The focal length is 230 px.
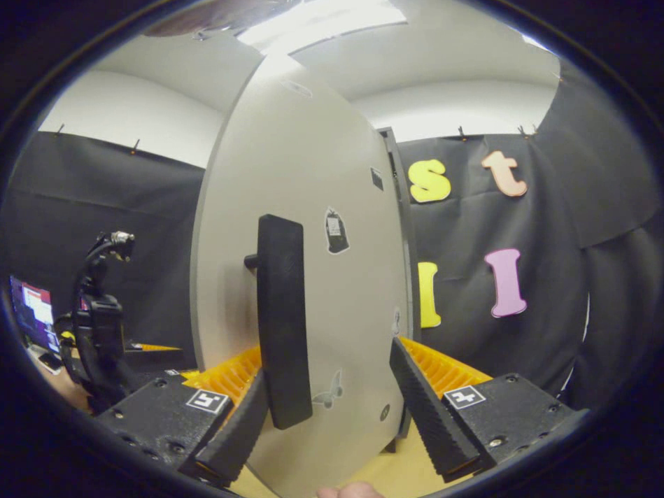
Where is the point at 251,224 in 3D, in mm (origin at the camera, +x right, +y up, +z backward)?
(-55, 20, -146)

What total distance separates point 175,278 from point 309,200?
923 millimetres

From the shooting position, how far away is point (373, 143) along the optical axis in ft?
1.229

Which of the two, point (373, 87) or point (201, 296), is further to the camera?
point (373, 87)

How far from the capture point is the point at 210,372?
3.31 inches

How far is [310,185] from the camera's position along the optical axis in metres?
0.203

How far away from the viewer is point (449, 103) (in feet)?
2.673

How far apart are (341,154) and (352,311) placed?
213mm

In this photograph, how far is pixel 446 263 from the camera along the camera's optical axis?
0.675m

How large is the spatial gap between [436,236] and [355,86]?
122.9 centimetres

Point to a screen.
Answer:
[31, 312]

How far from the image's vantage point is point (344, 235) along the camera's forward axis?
0.232 meters

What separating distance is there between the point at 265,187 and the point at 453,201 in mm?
756

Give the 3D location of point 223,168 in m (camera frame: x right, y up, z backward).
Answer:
(-0.074, 0.063, -0.132)

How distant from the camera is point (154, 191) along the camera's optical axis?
0.800 m

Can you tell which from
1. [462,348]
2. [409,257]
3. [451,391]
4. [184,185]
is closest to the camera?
[451,391]

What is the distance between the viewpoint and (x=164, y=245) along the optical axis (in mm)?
834

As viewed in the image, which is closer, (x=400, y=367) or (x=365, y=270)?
(x=400, y=367)
